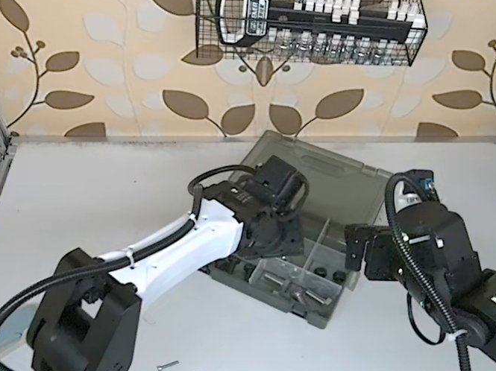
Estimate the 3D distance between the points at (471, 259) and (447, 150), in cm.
70.6
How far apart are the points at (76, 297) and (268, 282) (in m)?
0.492
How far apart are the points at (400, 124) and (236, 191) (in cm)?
68.2
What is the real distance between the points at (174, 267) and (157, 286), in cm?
2.9
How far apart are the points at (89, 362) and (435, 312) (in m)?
0.350
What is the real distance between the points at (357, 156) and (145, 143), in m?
0.469
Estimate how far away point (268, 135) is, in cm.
123.7
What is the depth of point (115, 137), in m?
1.263
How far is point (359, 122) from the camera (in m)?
1.225
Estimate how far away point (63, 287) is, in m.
0.529
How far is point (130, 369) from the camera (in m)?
0.567
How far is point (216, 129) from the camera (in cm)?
124.9
